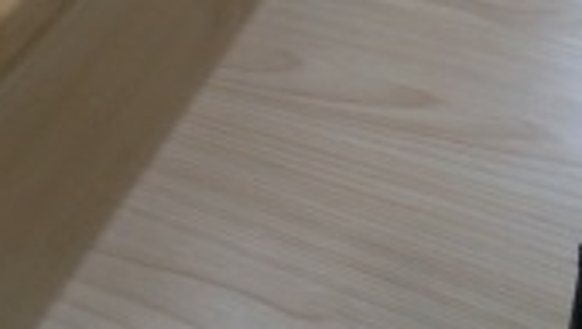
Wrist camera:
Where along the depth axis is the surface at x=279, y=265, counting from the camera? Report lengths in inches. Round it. about 8 in
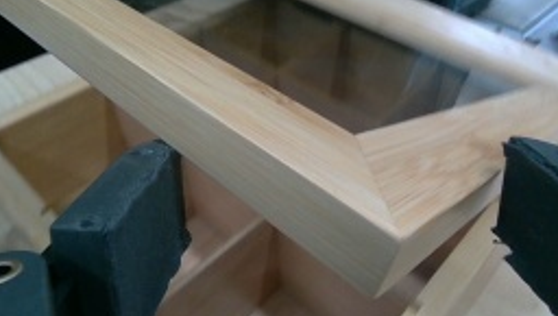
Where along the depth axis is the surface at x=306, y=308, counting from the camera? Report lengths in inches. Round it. about 10 in
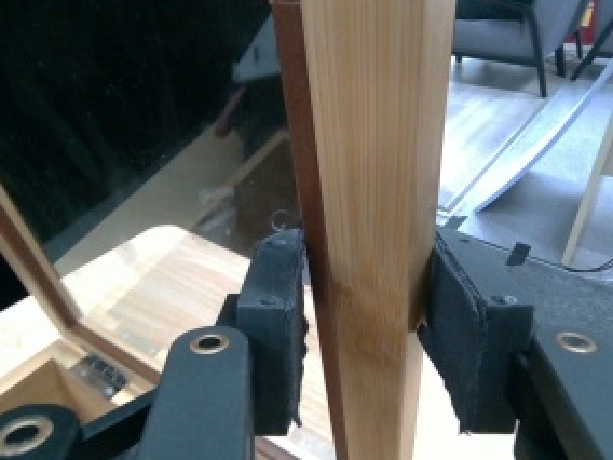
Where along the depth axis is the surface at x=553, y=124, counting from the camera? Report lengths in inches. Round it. about 94 in
